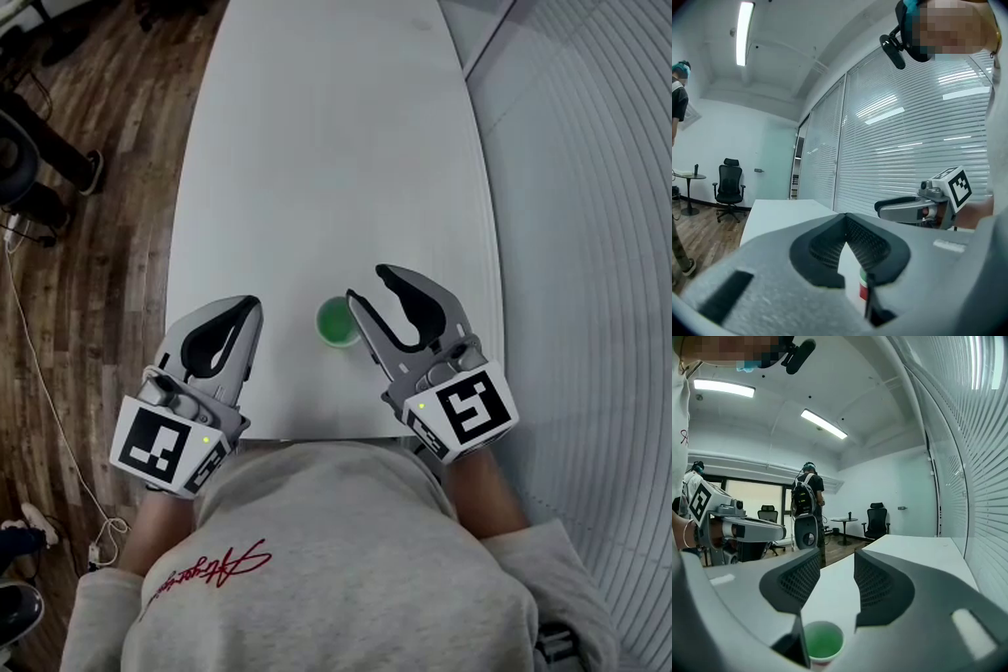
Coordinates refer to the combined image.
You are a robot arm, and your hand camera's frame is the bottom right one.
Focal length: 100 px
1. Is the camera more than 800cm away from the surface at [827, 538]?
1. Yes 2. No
2.
